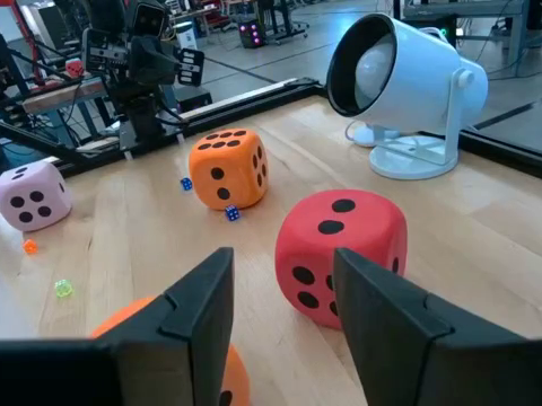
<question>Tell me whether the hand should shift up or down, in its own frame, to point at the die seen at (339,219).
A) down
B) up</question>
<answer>A</answer>
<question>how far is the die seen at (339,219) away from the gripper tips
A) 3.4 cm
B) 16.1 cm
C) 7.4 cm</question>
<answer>B</answer>
